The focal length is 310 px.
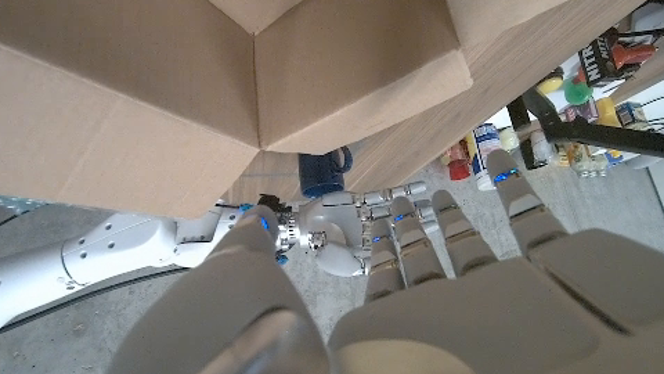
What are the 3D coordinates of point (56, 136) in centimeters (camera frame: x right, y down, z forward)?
(-18.2, -3.0, 22.2)

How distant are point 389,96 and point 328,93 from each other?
2.19 inches

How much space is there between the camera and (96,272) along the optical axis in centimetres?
40.4

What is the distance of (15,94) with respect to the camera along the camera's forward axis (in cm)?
19.6

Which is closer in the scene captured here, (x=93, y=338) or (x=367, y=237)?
(x=367, y=237)

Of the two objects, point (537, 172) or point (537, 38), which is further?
point (537, 172)

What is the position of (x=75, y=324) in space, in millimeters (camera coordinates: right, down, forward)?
(-604, 303, 767)

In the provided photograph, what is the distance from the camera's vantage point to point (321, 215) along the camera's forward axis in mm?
457

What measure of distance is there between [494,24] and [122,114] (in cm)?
26.3

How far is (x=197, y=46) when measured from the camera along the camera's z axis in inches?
11.41

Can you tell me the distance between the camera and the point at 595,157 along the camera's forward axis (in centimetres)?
123.0

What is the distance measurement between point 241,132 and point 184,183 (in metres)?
0.071

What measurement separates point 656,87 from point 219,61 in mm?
1395

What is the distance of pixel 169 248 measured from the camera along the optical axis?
410 millimetres

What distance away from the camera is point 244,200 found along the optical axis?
2.969 feet

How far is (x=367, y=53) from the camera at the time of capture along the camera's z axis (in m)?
0.268

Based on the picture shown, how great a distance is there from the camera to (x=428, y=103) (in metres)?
0.320

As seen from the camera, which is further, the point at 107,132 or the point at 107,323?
the point at 107,323

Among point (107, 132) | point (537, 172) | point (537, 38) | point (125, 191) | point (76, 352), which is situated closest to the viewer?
point (107, 132)

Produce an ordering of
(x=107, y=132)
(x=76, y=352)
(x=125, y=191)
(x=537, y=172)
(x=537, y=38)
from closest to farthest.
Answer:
(x=107, y=132) < (x=125, y=191) < (x=537, y=38) < (x=76, y=352) < (x=537, y=172)

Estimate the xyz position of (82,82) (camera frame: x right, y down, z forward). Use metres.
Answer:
(-0.154, -0.059, 0.208)

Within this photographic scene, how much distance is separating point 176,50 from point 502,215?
51.75 inches

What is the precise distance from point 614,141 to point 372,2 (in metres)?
0.757
